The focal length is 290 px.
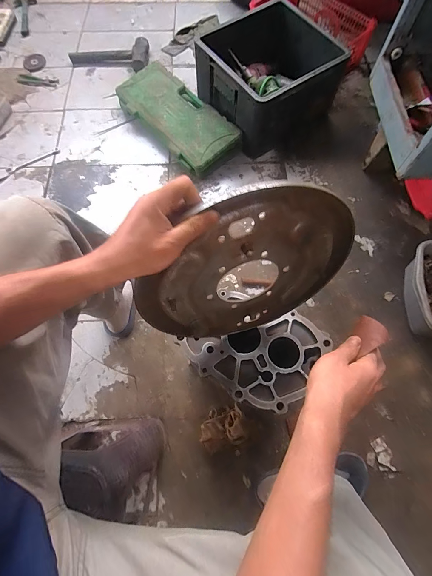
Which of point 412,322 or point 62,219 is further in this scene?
point 412,322

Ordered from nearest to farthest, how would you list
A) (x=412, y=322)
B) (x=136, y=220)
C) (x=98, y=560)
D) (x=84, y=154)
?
(x=136, y=220) → (x=98, y=560) → (x=412, y=322) → (x=84, y=154)

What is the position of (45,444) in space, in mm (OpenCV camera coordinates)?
(-222, 203, 376)

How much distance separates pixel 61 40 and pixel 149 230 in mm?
1575

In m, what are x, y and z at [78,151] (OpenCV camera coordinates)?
(-0.496, -0.490, 1.041)

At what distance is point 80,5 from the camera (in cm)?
136.6

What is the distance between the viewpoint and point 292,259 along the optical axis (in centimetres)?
38.7

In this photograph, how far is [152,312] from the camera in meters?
0.401

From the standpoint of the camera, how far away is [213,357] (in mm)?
526

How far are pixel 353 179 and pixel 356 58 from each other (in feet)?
1.753

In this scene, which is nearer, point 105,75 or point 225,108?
point 225,108

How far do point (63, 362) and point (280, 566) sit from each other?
1.145 ft

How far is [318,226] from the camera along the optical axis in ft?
1.130

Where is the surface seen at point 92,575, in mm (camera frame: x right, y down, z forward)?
(-126, 295, 297)

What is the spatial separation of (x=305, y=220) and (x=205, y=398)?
555mm

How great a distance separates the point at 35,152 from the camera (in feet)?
3.334

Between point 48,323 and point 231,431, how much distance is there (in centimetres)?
46.2

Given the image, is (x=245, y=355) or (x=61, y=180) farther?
(x=61, y=180)

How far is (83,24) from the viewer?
1302mm

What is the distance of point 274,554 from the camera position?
0.730 feet

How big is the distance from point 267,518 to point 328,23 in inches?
61.95

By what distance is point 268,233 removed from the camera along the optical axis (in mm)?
332

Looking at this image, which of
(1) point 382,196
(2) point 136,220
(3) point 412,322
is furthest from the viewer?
(1) point 382,196
